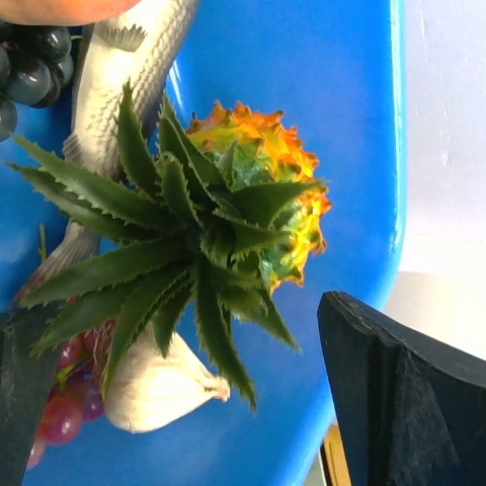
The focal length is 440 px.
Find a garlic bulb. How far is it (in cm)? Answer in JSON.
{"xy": [163, 387], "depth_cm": 17.4}
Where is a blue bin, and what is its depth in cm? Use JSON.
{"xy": [300, 58], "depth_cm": 22.9}
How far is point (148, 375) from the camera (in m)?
0.171
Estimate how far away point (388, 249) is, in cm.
26.2
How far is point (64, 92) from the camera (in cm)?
19.9
